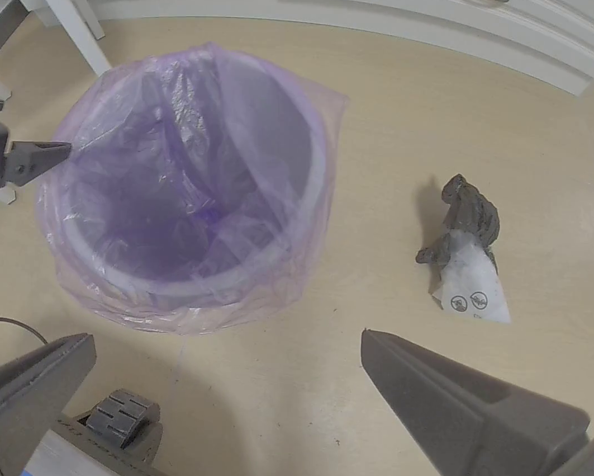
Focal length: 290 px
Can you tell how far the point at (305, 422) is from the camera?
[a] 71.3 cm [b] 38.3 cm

b

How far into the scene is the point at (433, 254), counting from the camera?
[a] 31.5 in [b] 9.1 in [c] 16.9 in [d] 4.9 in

c

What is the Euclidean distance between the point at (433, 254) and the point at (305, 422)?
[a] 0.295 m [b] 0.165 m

a

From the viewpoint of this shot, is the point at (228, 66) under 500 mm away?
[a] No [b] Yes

b

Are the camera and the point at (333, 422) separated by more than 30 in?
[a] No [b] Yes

a

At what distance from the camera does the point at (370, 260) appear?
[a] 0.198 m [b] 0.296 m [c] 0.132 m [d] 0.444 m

d

